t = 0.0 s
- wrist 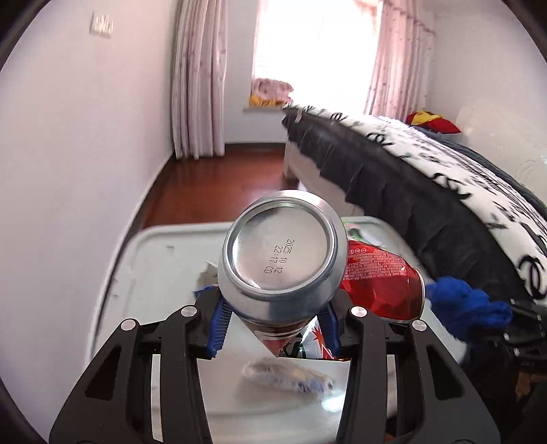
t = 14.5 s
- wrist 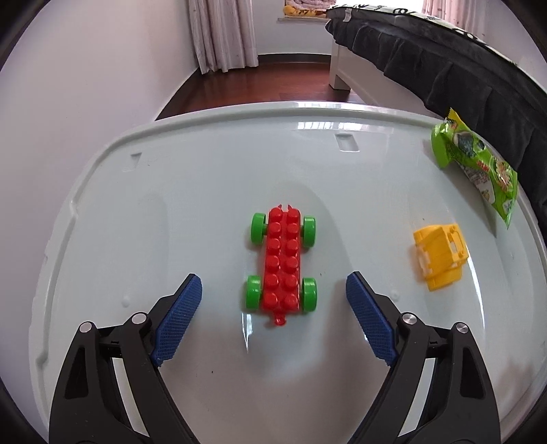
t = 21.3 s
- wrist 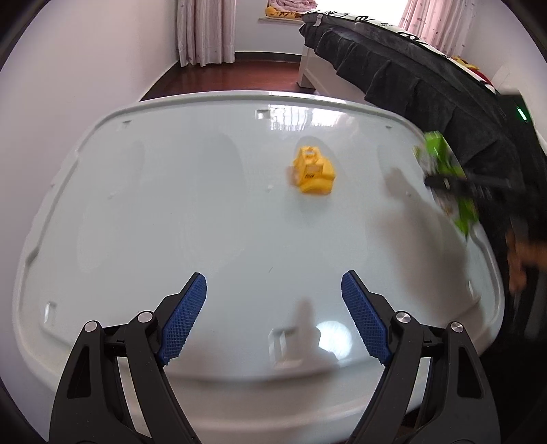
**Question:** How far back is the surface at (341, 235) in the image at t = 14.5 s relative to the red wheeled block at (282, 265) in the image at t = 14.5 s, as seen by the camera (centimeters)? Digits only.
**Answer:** 2.5

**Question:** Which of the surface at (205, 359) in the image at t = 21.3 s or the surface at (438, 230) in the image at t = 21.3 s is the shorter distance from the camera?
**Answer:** surface at (205, 359) in the image at t = 21.3 s

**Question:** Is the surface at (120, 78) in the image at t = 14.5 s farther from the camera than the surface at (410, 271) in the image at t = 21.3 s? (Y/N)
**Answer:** Y

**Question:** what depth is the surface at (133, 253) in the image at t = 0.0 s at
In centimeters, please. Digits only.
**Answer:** 37.0

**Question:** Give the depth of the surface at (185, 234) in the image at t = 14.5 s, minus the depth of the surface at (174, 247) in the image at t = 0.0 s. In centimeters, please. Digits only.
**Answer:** -26.7

